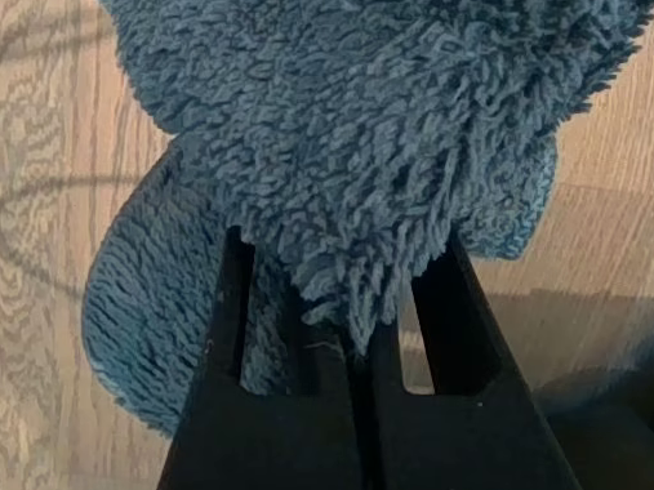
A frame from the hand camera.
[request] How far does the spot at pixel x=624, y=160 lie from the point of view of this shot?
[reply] Around 0.541 metres
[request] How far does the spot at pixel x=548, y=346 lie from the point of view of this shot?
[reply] Around 0.616 metres
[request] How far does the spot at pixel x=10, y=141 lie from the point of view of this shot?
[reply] Around 0.507 metres
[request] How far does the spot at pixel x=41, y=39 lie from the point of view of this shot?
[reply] Around 0.474 metres
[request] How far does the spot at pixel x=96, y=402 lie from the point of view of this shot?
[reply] Around 0.619 metres
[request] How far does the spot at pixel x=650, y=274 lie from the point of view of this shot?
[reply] Around 0.587 metres
